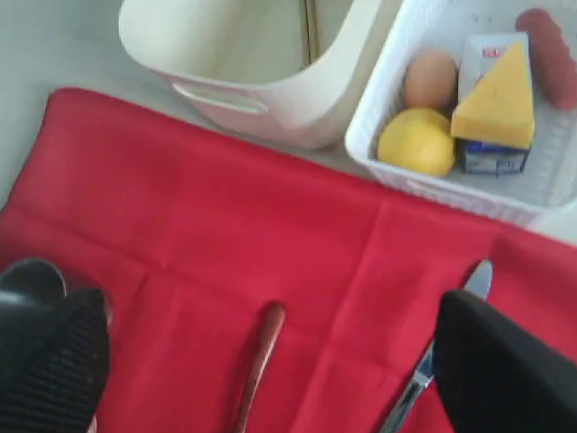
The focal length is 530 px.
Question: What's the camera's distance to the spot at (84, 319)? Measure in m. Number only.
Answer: 0.105

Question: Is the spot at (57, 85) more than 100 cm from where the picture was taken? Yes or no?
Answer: no

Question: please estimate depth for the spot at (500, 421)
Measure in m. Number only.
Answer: 0.095

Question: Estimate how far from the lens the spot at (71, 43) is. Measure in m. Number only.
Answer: 0.591

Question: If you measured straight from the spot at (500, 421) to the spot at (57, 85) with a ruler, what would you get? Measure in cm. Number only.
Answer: 59.4

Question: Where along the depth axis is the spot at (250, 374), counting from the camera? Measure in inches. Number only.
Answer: 16.9

